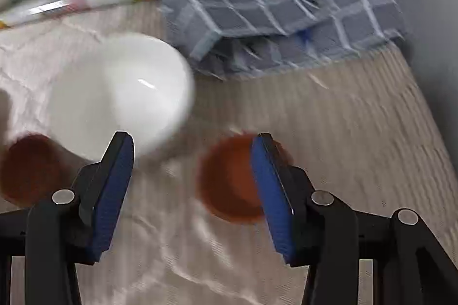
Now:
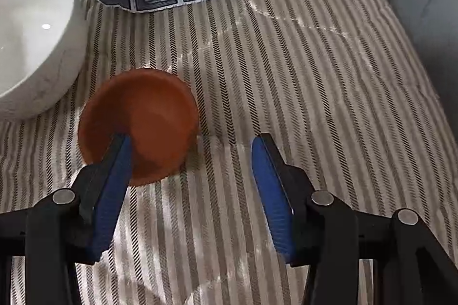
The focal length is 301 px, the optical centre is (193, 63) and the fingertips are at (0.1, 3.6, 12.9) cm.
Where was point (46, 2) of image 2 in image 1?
[147, 62]
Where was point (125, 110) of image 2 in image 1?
[228, 166]
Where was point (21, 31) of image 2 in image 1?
[116, 84]
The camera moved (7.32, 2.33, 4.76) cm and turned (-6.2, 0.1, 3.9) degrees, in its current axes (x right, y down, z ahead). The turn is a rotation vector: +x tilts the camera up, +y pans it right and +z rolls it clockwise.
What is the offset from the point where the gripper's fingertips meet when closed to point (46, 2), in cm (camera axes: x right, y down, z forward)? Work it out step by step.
In image 1: (147, 62)
Lens distortion: too large to triangulate
Depth by eye ≈ 21.8 cm
Right of the camera ≈ -11.8 cm
Down from the camera ≈ -5.0 cm
From the fingertips = (right, down, depth) - fingertips = (-11.8, -5.0, 21.8) - (0.1, 3.6, 12.9) = (-11.9, -8.6, 8.9) cm
Between the fingers? no
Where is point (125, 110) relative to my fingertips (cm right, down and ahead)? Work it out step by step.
In image 1: (228, 166)
Lens distortion: small
Without the rotation = (228, 166) rotated by (6.2, -0.1, -3.9) degrees = (232, 128)
Shift in x = 232 - 125 = 107 px
Pixels from centre = 232 - 193 = 39 px
Depth = (focal length · move right - pixels from centre · move ahead) / shift = (301 · 7.32 - 39 · 4.76) / 107 = (2203.32 - 185.64) / 107 = 2017.68 / 107 = 18.9 cm
Right of the camera ≈ -4.4 cm
Down from the camera ≈ 3.0 cm
From the fingertips = (right, down, depth) - fingertips = (-4.4, 3.0, 18.9) - (0.1, 3.6, 12.9) = (-4.5, -0.6, 6.0) cm
Between the fingers? no
